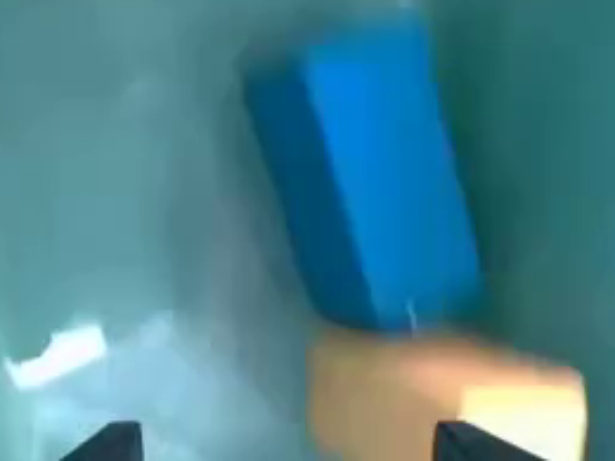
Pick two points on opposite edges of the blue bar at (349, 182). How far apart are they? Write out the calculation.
True size ≈ 4.0 cm
Edges: (280, 198), (455, 159)
Apparent size = sqrt((455 - 280)^2 + (198 - 159)^2) = 179 px
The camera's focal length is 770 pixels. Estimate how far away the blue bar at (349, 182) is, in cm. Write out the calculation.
Depth = focal length * true size / apparent size = 770 * 4.0 / 179 = 17.2 cm
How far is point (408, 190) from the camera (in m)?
0.167
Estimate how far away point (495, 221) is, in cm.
17.9
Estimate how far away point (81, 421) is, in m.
0.179
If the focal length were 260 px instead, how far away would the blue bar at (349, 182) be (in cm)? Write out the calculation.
Depth = focal length * true size / apparent size = 260 * 4.0 / 179 = 5.8 cm
